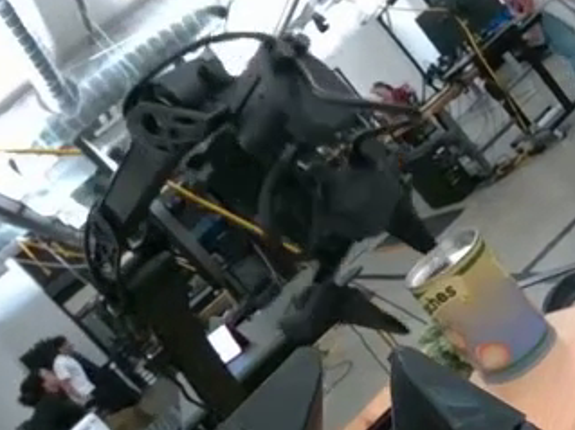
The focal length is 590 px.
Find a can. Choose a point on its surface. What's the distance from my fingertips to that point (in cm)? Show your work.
Where the fingertips would meet: pixel (363, 367), depth: about 10.9 cm
Can: pixel (465, 290), depth: about 41.4 cm
Ahead = object depth - fingertip depth = 41.4 - 10.9 = 30.5 cm
Right of the fingertips: about 10.2 cm
Down from the fingertips: about -0.3 cm
Total distance = sqrt(ahead^2 + right^2 + down^2) = sqrt(30.5^2 + 10.2^2 + (-0.3)^2) = 32.2 cm
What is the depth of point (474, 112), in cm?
455.8
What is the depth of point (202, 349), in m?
0.678
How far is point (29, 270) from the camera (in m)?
4.438
